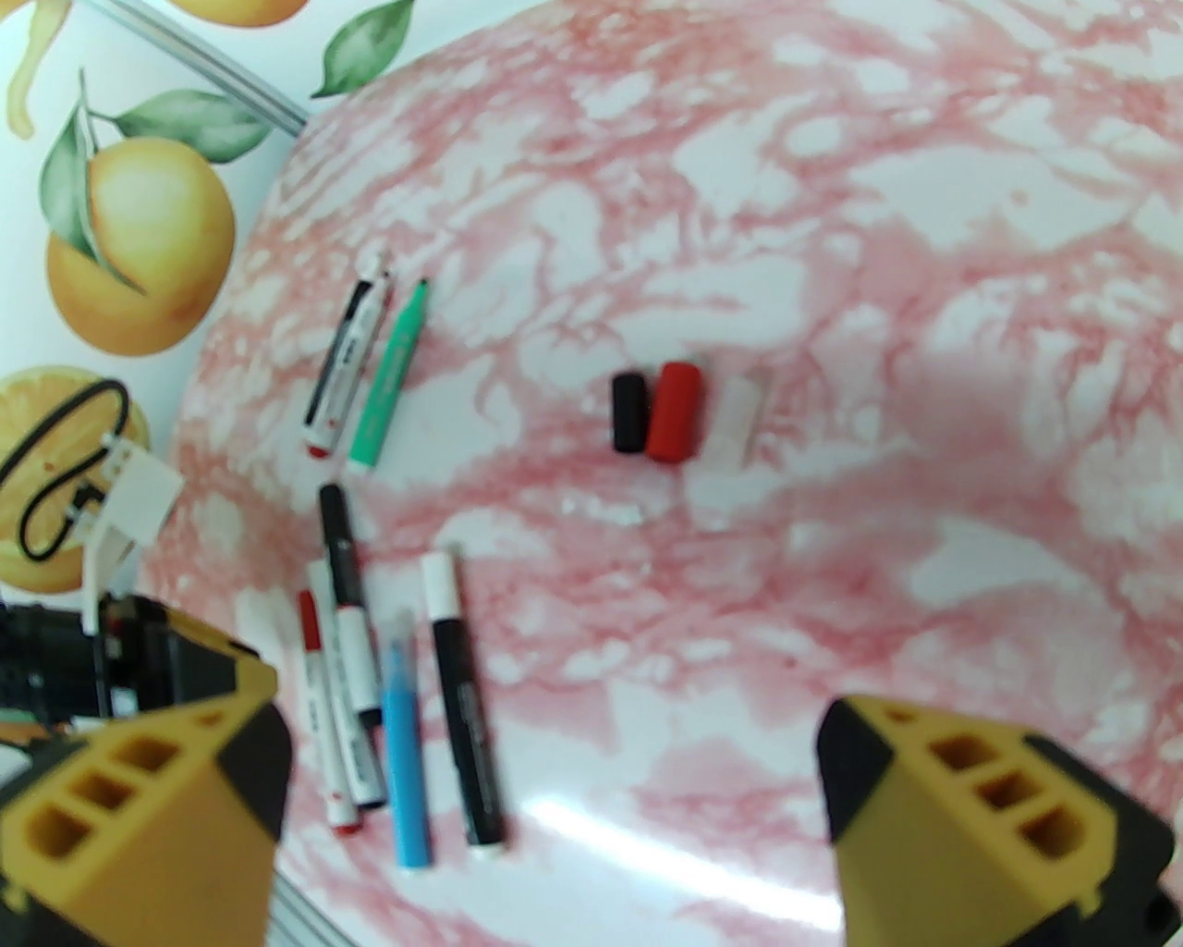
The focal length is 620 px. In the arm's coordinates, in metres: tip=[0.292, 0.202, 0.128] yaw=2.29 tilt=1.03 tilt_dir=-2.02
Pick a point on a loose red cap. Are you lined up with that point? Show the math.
Loose red cap: at (674, 412)
Where the gripper would land if it went straight down: (769, 719)
Error right in the picture ≈ -0.020 m
Error up in the picture ≈ 0.115 m
Picture right, in the arm's axes = (cos(yaw), sin(yaw)) = (cos(2.29), sin(2.29)) = (-0.659, 0.752)
Picture up, in the arm's axes = (-sin(yaw), cos(yaw)) = (-0.752, -0.659)
Move = error right × picture right + error up × picture up = -0.020 × (-0.659, 0.752) + 0.115 × (-0.752, -0.659) = (-0.073, -0.091) m
New position = tip + move = (0.292, 0.202) + (-0.073, -0.091) = (0.219, 0.111) m
Length of the move = √((-0.073)² + (-0.091)²) = 0.117 m
Lined up (within 0.02 m)? 0.117 ≥ 0.02, so no
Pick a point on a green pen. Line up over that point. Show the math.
Green pen: at (392, 379)
Where the gripper would land if it went straight down: (769, 719)
Error right in the picture ≈ -0.185 m
Error up in the picture ≈ 0.185 m
Picture right, in the arm's axes = (cos(yaw), sin(yaw)) = (cos(2.29), sin(2.29)) = (-0.659, 0.752)
Picture up, in the arm's axes = (-sin(yaw), cos(yaw)) = (-0.752, -0.659)
Move = error right × picture right + error up × picture up = -0.185 × (-0.659, 0.752) + 0.185 × (-0.752, -0.659) = (-0.017, -0.261) m
New position = tip + move = (0.292, 0.202) + (-0.017, -0.261) = (0.275, -0.059) m
Length of the move = √((-0.017)² + (-0.261)²) = 0.262 m
Lined up before the move (within 0.02 m)? 0.262 ≥ 0.02, so no
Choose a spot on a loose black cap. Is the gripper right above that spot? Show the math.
Loose black cap: at (628, 412)
Where the gripper would land if it went straight down: (769, 719)
Error right in the picture ≈ -0.040 m
Error up in the picture ≈ 0.121 m
Picture right, in the arm's axes = (cos(yaw), sin(yaw)) = (cos(2.29), sin(2.29)) = (-0.659, 0.752)
Picture up, in the arm's axes = (-sin(yaw), cos(yaw)) = (-0.752, -0.659)
Move = error right × picture right + error up × picture up = -0.040 × (-0.659, 0.752) + 0.121 × (-0.752, -0.659) = (-0.065, -0.110) m
New position = tip + move = (0.292, 0.202) + (-0.065, -0.110) = (0.227, 0.092) m
Length of the move = √((-0.065)² + (-0.110)²) = 0.128 m
Lined up (within 0.02 m)? 0.128 ≥ 0.02, so no
